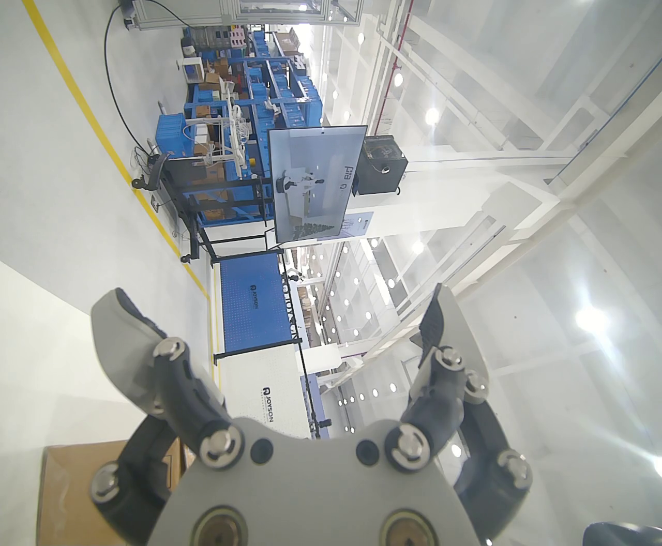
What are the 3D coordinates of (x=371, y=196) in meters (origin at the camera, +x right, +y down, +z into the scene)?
(0.748, -1.096, 3.350)

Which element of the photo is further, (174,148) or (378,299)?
(378,299)

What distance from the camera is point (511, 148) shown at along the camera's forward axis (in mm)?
3635

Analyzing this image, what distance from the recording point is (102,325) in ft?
0.253

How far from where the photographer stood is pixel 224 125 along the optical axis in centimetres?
281.0

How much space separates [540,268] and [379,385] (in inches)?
202.74

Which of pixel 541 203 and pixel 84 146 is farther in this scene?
pixel 541 203

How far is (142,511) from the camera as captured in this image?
0.197ft

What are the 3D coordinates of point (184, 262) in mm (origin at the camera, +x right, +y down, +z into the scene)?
(-1388, -160, 2590)

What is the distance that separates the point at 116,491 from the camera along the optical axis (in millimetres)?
59

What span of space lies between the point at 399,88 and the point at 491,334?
17.267 feet

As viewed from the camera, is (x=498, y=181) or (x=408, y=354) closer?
(x=498, y=181)

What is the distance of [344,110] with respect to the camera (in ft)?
20.047

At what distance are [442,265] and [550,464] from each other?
3.842 m

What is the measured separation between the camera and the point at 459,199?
3613 millimetres

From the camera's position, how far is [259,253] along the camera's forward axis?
13.008ft

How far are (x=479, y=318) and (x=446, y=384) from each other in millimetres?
5934

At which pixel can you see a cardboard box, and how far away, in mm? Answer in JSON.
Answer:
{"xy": [64, 468], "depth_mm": 246}
